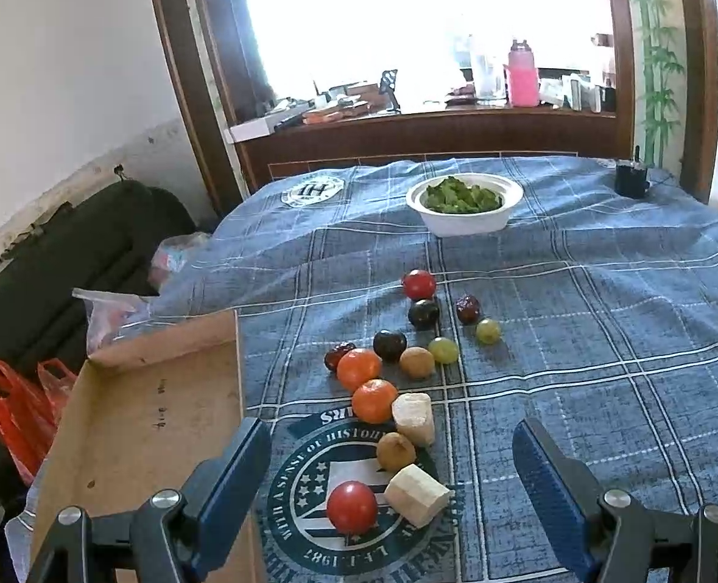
Of the flat cardboard tray at pixel (x=153, y=446) and the red tomato at pixel (x=352, y=507), the one nearer the lens is the red tomato.
By my estimate, the spot at (x=380, y=125) is 94.0 centimetres from the camera.
Measured from the camera, the spot at (x=406, y=265) is 43.9 centimetres away.
Along the camera's viewing axis, the blue checked tablecloth at pixel (x=609, y=336) is 28.1 centimetres out.
